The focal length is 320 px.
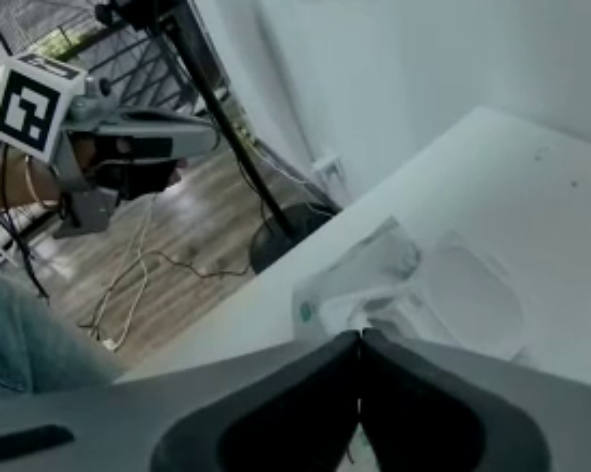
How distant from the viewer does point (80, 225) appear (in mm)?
299

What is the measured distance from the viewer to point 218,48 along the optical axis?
1439mm

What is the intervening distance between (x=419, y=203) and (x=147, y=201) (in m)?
2.00

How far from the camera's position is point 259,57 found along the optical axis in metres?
0.99

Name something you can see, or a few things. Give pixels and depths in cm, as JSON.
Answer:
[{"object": "wet wipe", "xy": [469, 300], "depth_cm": 18.9}]

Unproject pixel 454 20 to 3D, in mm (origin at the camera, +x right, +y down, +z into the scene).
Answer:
(182, -256, 302)

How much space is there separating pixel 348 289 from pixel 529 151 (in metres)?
0.24

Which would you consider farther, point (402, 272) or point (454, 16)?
point (454, 16)

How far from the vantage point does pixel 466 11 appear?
0.28 metres

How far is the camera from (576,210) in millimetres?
218

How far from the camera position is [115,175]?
291mm

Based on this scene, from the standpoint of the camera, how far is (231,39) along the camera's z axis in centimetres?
116.9

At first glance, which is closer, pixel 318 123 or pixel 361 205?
pixel 361 205

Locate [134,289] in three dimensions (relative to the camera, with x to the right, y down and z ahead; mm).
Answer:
(-765, 268, 1560)

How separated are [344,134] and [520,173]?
0.57 m

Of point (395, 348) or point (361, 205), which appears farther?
point (361, 205)

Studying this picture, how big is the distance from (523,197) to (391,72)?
0.33 metres

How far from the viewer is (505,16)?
0.788ft
